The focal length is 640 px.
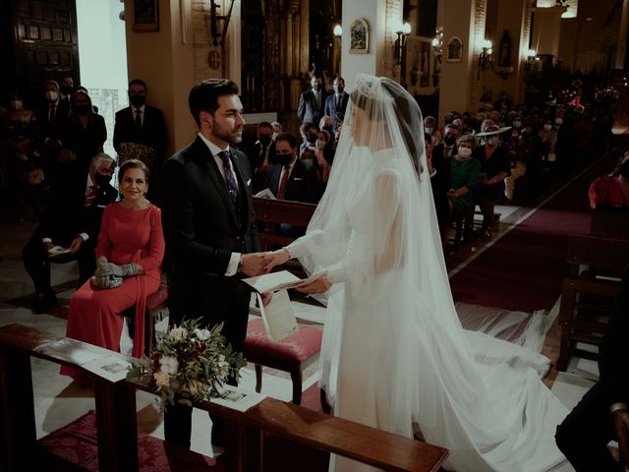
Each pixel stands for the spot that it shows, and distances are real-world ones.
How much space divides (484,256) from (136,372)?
563 cm

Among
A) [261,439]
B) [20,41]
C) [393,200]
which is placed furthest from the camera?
[20,41]

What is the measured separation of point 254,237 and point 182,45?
4722 millimetres

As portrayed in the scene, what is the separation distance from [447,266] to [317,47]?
9.73m

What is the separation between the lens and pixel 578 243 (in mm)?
4215

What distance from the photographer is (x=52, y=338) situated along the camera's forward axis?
108 inches

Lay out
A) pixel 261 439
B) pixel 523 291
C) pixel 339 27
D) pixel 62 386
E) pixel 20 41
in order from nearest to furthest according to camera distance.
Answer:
pixel 261 439 → pixel 62 386 → pixel 523 291 → pixel 20 41 → pixel 339 27

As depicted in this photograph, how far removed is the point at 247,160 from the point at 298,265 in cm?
255

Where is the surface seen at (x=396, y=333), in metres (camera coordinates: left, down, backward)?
(-0.34, 0.41, -2.70)

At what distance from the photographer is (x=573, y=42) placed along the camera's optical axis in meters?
29.8

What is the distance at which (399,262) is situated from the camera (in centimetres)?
266

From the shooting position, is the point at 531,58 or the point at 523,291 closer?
the point at 523,291

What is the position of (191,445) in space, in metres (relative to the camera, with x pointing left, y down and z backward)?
(0.64, 1.09, -3.33)

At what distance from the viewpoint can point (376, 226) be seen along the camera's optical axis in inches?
103

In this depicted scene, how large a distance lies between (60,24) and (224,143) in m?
9.87

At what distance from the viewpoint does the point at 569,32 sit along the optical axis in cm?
2980

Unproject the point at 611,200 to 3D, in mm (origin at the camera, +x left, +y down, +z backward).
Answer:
(-2363, -285, -5098)

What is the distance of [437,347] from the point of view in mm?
2926

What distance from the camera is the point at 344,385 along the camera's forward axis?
8.96ft

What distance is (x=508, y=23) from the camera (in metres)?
20.2

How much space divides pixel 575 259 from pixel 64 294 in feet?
13.9

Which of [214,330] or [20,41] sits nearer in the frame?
[214,330]
